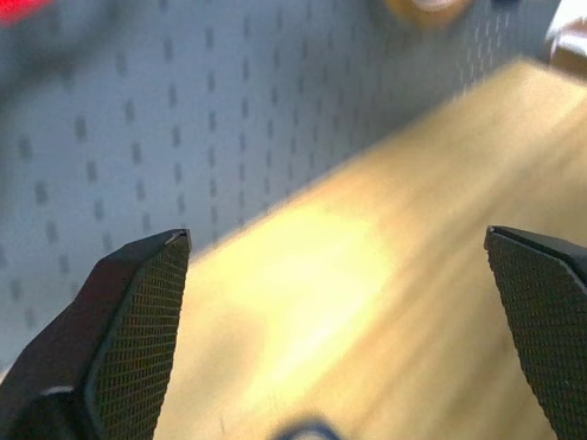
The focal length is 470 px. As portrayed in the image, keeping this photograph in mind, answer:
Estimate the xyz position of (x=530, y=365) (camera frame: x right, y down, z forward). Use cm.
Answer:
(4.5, 2.8, 8.9)

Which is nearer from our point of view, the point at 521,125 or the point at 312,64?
the point at 312,64

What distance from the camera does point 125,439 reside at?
0.069 m

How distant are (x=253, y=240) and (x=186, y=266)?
0.233m

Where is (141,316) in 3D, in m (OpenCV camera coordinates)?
(-0.024, 0.015, 0.076)

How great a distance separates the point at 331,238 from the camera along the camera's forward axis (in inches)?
13.66

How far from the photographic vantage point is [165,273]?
3.51 inches

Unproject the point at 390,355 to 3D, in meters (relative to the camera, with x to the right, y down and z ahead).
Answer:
(0.060, 0.083, 0.290)

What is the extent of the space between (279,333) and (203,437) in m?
0.073

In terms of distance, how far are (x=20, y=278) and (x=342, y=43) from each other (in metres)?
0.256

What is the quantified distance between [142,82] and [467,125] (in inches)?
13.69

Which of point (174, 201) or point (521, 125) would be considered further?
point (521, 125)

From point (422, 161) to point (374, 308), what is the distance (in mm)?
167

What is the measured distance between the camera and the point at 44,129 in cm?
21.2

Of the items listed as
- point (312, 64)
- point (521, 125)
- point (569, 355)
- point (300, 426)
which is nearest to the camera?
point (569, 355)

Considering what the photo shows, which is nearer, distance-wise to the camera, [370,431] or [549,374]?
[549,374]

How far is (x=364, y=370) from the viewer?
28.1 cm

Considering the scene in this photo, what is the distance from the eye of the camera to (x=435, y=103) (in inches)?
19.32

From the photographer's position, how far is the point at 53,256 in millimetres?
261

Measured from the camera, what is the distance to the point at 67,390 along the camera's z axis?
0.059m

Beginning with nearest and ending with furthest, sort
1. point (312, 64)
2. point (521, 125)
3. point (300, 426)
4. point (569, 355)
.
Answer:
point (569, 355) → point (300, 426) → point (312, 64) → point (521, 125)

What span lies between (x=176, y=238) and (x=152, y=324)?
0.070 feet

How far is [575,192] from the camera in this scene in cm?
41.8
